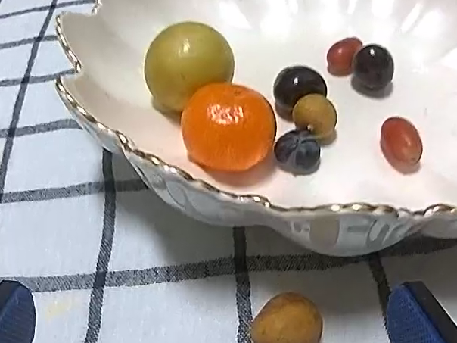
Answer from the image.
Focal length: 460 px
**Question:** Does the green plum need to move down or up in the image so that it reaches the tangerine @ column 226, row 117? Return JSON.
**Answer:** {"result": "down"}

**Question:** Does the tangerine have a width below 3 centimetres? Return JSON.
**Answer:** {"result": false}

